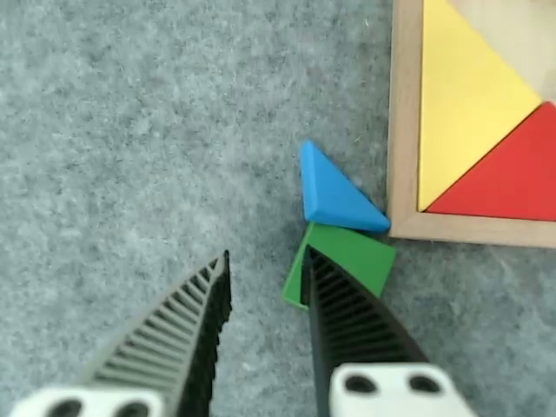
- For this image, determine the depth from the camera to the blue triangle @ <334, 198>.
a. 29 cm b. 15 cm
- b.
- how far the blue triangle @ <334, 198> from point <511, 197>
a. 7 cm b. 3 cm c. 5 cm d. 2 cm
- a.
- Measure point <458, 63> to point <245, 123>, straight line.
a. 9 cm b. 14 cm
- a.
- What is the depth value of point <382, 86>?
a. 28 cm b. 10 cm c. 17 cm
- c.
